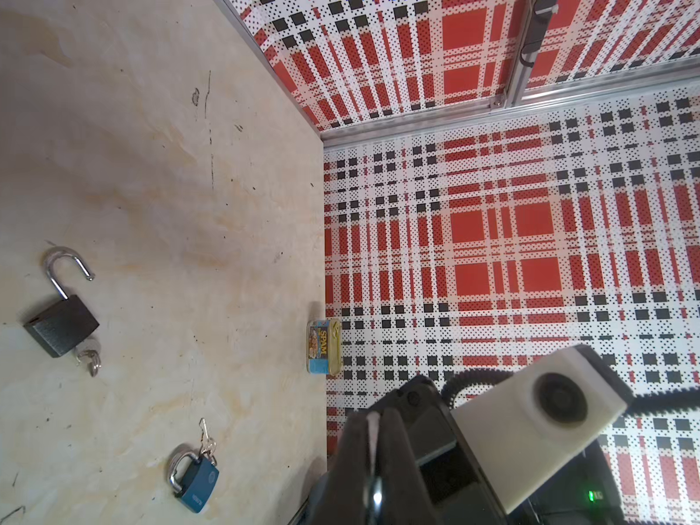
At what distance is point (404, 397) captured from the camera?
176 millimetres

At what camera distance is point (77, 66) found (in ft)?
0.833

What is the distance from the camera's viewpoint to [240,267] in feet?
1.377

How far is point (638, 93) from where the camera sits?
0.584 metres

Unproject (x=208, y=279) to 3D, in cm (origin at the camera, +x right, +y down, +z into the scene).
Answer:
(-16.6, 1.9, 36.6)

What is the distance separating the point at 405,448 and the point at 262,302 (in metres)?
0.410

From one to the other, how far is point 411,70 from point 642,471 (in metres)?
0.844

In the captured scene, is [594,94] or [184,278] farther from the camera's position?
[594,94]

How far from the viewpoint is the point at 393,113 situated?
711mm

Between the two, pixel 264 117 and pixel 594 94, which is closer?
pixel 264 117

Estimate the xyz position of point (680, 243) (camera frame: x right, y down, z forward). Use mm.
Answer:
(651, -34, 532)

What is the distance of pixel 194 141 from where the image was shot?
359mm

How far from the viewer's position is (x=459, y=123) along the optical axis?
693 millimetres

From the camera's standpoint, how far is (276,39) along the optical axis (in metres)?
0.535

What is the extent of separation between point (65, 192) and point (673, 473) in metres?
0.940

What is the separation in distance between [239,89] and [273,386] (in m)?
0.420

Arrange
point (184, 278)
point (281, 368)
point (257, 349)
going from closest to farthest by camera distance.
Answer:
point (184, 278), point (257, 349), point (281, 368)
